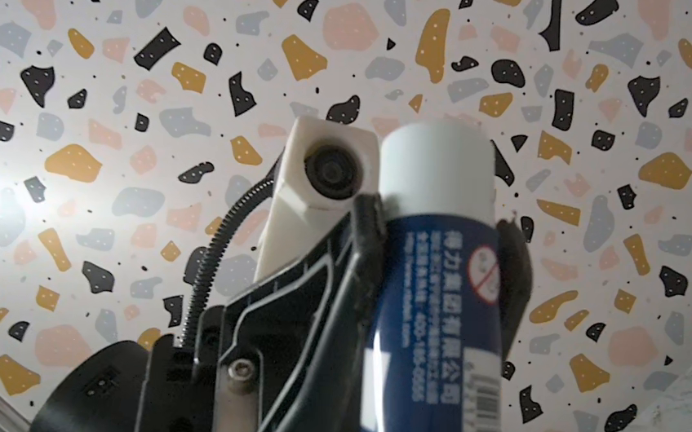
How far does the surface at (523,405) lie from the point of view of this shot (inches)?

26in.

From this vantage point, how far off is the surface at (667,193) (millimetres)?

635mm.

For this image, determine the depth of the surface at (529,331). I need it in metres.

0.66m.

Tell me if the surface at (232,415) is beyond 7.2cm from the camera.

Yep.

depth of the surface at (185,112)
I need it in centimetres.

71cm.

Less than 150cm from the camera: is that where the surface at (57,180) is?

Yep.

